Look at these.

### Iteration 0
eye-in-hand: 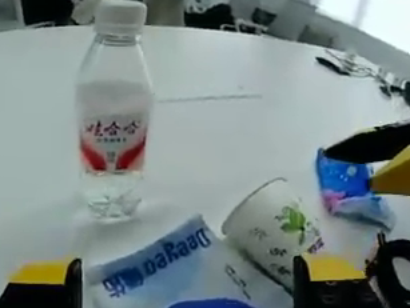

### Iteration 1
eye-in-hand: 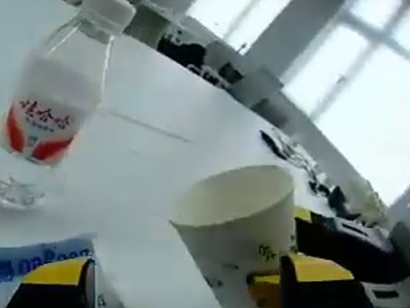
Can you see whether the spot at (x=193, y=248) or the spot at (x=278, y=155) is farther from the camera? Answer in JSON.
{"estimate": "spot at (x=278, y=155)"}
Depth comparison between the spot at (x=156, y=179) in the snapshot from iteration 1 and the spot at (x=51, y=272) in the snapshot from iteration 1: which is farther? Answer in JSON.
{"estimate": "spot at (x=156, y=179) in the snapshot from iteration 1"}
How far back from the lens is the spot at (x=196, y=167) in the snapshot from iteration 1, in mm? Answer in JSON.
{"estimate_mm": 498}
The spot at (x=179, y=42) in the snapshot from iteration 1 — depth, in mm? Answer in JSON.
{"estimate_mm": 2796}
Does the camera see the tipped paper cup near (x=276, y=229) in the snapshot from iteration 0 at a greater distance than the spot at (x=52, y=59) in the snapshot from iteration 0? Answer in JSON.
{"estimate": false}
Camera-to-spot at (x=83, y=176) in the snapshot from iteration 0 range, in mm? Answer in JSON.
{"estimate_mm": 202}
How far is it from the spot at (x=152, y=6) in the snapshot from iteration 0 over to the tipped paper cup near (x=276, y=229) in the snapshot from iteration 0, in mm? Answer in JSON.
{"estimate_mm": 3449}
